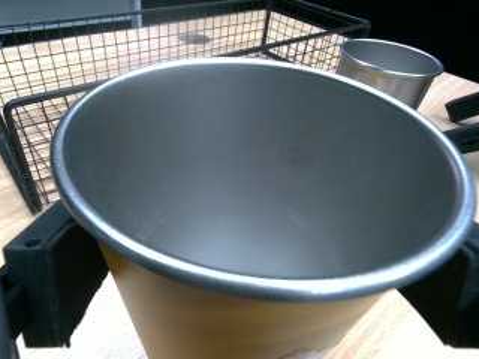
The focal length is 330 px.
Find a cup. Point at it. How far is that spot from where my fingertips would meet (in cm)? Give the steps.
Where the fingertips would meet: pixel (237, 201), depth ≈ 11.4 cm
Cup: pixel (413, 66), depth ≈ 27.4 cm
Forward = object depth - fingertip depth = 27.4 - 11.4 = 16.0 cm
Right of the fingertips ≈ 16.4 cm
Down from the fingertips ≈ -10.4 cm
Distance = sqrt(forward^2 + right^2 + down^2) = sqrt(16.0^2 + 16.4^2 + (-10.4)^2) = 25.2 cm
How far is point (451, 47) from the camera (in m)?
0.92
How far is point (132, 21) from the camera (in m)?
1.79
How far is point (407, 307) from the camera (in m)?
0.18
